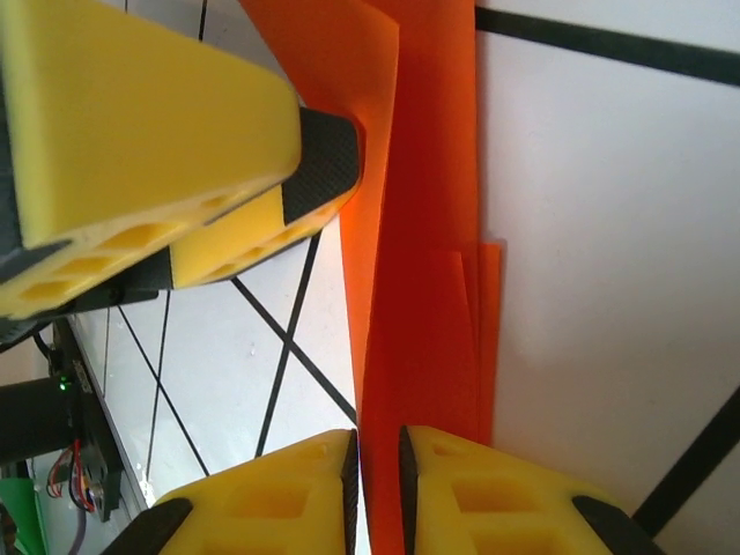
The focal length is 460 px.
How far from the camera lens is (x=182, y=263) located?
12.4 centimetres

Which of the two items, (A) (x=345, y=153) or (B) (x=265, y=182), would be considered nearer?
(B) (x=265, y=182)

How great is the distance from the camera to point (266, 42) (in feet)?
0.459

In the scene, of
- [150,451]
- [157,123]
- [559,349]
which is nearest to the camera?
[157,123]

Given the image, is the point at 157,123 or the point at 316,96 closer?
the point at 157,123

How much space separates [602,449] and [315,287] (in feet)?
0.280

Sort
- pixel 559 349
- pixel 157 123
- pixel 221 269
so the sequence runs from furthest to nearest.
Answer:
pixel 221 269 → pixel 559 349 → pixel 157 123

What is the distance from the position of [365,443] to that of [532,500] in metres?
0.048

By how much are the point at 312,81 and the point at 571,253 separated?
0.267 feet

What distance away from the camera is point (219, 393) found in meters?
0.194

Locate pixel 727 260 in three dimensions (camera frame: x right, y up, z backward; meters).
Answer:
(0.050, 0.003, -0.063)

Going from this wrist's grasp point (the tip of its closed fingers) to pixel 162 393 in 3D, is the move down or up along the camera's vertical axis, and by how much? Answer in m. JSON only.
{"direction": "down", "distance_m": 0.027}

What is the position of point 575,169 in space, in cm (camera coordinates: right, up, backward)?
(3.5, 1.9, -7.8)

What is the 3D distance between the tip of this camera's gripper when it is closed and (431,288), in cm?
3.5

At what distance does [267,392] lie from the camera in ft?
0.534

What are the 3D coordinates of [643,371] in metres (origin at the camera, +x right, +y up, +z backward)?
(0.044, -0.014, -0.073)

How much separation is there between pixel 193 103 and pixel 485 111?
5.5cm

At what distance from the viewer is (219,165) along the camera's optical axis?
0.065 m

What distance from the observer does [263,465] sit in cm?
7.4

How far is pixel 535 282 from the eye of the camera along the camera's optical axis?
85 millimetres

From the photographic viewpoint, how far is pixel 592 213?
76 mm

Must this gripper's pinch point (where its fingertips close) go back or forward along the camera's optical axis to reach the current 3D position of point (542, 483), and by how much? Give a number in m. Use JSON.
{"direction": "back", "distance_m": 0.026}

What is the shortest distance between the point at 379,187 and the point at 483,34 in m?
0.037

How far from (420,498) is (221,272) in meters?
0.084

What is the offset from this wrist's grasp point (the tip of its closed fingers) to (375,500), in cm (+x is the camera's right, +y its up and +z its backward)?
(-0.1, -1.6, -1.2)

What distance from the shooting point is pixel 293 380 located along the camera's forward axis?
150 mm
